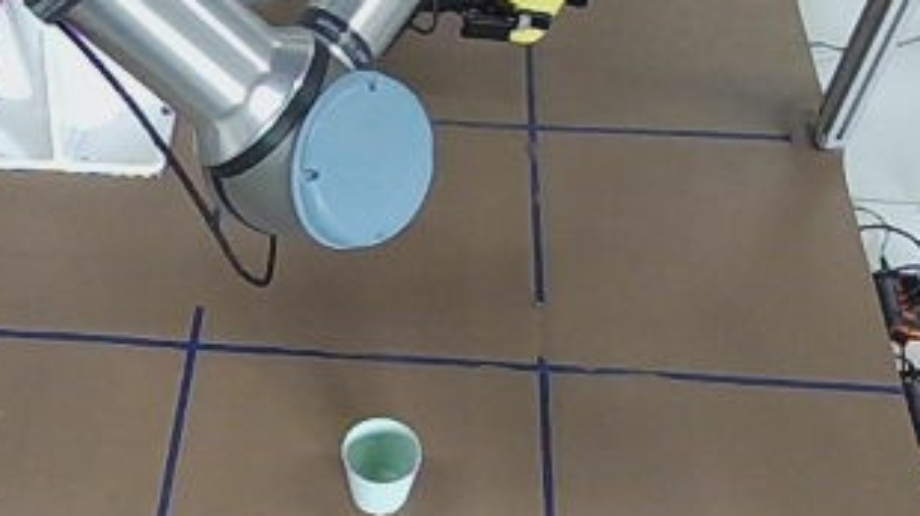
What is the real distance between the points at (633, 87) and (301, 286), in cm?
57.6
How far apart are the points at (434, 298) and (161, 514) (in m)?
0.41
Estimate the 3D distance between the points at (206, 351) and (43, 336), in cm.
19.0
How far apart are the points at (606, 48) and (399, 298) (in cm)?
55.8
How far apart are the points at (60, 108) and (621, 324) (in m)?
0.74
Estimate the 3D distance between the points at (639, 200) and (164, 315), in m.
0.62
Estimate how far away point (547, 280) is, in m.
1.31
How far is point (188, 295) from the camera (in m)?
1.30
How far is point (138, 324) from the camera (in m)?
1.27
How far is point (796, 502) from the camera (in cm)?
113.8
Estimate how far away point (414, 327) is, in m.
1.27
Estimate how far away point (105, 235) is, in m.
1.35
